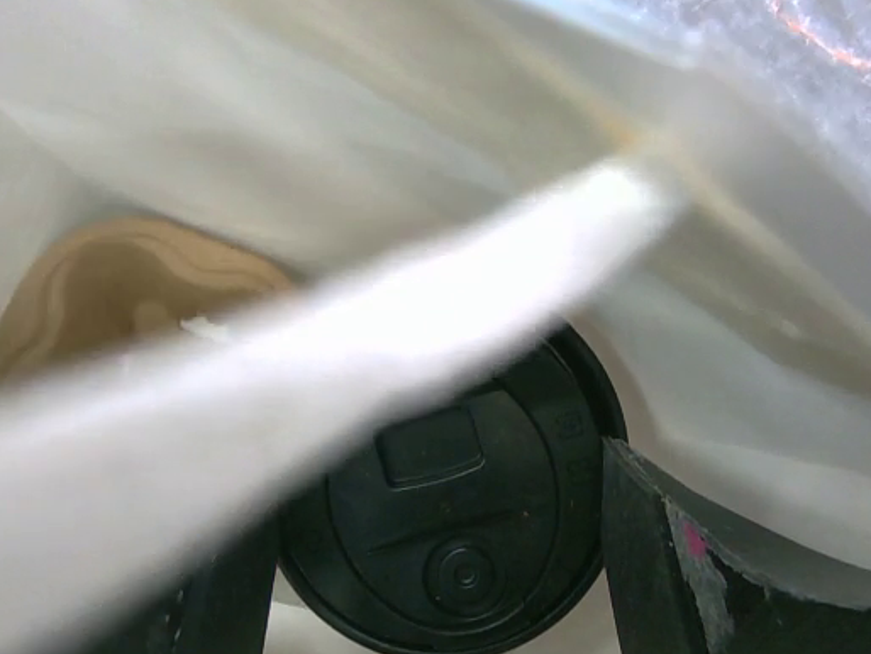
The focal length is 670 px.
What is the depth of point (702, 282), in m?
0.325
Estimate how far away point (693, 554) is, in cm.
9.0
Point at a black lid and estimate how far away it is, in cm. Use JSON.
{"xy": [448, 543], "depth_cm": 14.2}
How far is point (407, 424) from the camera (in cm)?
14.2
